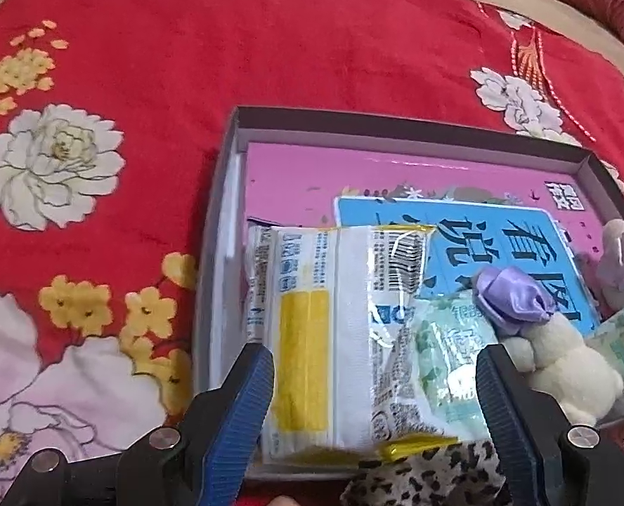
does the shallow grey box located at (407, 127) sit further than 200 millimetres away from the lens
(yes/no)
Yes

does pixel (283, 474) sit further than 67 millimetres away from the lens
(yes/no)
Yes

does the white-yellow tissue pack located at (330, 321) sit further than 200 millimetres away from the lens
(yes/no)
No

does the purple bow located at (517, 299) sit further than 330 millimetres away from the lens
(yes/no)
No

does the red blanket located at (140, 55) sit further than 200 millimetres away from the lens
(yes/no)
Yes

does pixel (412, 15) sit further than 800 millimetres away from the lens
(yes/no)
No

